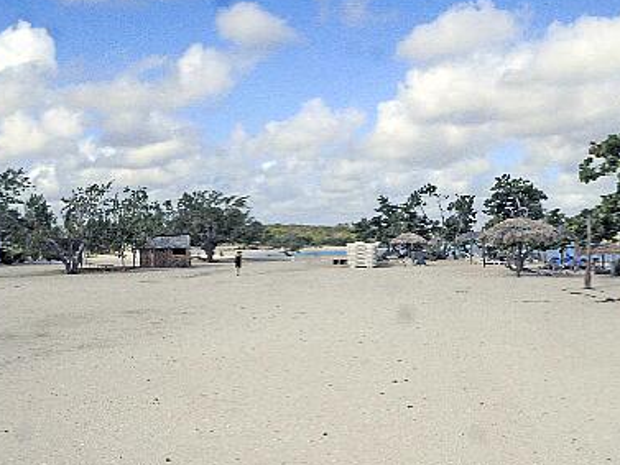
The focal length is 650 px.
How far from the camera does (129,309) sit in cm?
1573

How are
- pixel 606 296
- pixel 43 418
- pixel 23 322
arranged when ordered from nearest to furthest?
pixel 43 418 → pixel 23 322 → pixel 606 296

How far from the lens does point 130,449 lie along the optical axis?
204 inches

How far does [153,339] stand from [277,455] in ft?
20.6

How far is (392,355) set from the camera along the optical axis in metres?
9.07

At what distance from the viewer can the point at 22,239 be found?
3631 centimetres

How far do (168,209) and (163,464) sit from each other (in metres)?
55.2

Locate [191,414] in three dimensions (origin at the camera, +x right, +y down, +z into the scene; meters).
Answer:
(-1.15, 1.77, 6.16)

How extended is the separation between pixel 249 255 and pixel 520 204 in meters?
30.5

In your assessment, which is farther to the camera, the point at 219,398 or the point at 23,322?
the point at 23,322

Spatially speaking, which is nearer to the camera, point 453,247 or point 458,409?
point 458,409

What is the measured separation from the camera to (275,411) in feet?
20.5

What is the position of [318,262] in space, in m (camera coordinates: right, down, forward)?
(0.65, 2.46, 53.07)

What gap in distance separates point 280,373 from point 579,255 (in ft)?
134

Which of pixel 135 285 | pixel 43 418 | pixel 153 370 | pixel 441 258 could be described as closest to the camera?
pixel 43 418

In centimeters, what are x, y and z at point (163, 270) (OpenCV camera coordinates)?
(-925, 241, 4078)

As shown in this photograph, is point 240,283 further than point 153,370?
Yes

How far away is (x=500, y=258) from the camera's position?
49.3 metres

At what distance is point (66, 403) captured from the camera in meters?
6.58

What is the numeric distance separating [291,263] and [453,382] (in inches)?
1699

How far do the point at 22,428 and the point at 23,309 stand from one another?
10.8 metres

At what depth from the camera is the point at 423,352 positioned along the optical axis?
930cm

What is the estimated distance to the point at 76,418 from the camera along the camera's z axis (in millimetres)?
6043
